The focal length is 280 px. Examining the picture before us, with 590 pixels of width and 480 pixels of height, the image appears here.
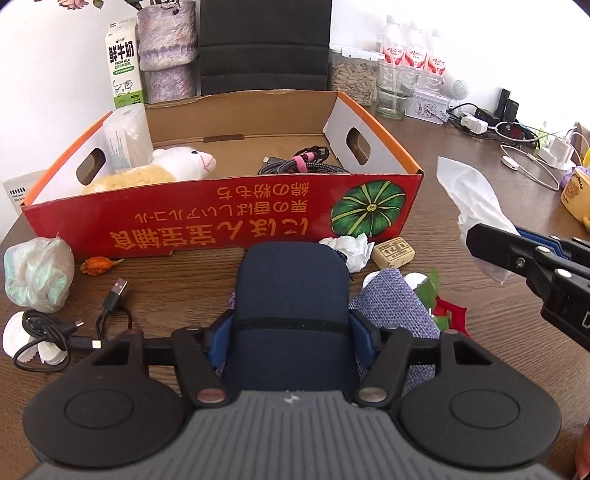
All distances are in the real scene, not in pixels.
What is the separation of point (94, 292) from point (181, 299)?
0.267 ft

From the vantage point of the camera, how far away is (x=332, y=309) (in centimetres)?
13.5

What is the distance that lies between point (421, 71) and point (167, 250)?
0.665m

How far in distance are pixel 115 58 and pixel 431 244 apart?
67.8 centimetres

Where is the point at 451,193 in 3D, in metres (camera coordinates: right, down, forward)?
(0.097, -0.033, 0.147)

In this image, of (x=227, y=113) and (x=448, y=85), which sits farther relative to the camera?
(x=448, y=85)

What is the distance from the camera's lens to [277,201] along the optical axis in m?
0.183

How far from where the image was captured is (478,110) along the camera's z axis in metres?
0.582

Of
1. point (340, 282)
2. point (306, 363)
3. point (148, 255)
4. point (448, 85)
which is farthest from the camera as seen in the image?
point (448, 85)

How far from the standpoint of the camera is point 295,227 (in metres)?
0.204

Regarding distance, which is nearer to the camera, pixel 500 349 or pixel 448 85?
pixel 500 349

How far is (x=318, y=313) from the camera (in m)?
0.133

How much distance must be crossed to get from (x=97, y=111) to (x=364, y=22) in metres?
0.735

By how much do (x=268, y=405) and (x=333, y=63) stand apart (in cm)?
58.2

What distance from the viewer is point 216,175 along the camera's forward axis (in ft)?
0.987

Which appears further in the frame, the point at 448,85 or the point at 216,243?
the point at 448,85

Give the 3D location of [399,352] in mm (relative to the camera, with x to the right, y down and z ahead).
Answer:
(34, 34, 80)

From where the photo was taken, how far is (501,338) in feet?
0.546

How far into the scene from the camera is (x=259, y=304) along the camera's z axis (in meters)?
0.138

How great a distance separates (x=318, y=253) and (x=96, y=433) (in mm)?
144

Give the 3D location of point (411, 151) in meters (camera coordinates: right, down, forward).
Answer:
(0.183, -0.147, 0.382)

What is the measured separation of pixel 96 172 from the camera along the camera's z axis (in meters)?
0.252

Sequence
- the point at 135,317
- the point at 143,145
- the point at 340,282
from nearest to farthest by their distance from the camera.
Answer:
1. the point at 340,282
2. the point at 135,317
3. the point at 143,145
